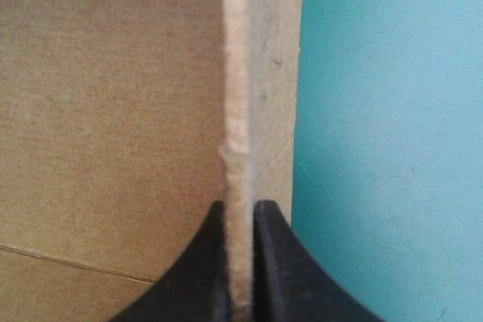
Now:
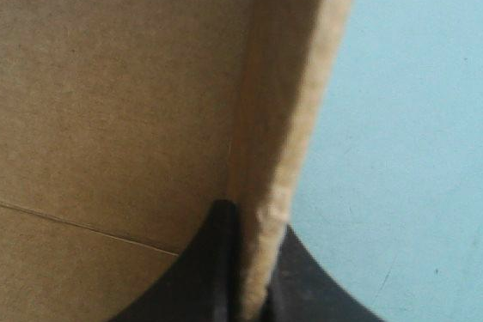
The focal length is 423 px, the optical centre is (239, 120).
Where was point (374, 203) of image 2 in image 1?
[432, 237]
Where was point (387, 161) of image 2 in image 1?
[448, 195]
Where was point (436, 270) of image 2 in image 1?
out of view
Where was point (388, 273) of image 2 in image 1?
[445, 309]
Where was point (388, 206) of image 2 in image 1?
[448, 241]
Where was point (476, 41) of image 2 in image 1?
out of view
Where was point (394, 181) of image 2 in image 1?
[456, 216]
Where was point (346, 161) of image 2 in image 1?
[405, 193]
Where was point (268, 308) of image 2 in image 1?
on the gripper
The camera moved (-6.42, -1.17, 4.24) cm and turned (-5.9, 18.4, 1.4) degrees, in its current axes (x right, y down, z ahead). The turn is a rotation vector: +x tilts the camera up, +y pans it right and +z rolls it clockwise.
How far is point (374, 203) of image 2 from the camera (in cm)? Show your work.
In image 1: (432, 237)
Lens distortion: small
With the camera's turn undone = (432, 237) rotated by (5.9, -18.4, -1.4) degrees = (284, 180)
Shift in x = 284 − 374 = -90 px
Pixels from centre = 284 − 239 = 45 px
Depth = (focal length × move right − pixels from centre × move ahead) ÷ shift = (423 × (-6.42) − 45 × 4.24) ÷ (-90) = (-2715.66 − 190.8) ÷ (-90) = -2906.46 ÷ (-90) = 32.3 cm
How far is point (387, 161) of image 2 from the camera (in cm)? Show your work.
In image 1: (448, 195)
Lens distortion: small
With the camera's turn undone = (448, 195) rotated by (5.9, -18.4, -1.4) degrees = (297, 142)
Shift in x = 297 − 387 = -90 px
Pixels from centre = 297 − 239 = 58 px
Depth = (focal length × move right − pixels from centre × move ahead) ÷ shift = (423 × (-6.42) − 58 × 4.24) ÷ (-90) = (-2715.66 − 245.92) ÷ (-90) = -2961.58 ÷ (-90) = 32.9 cm
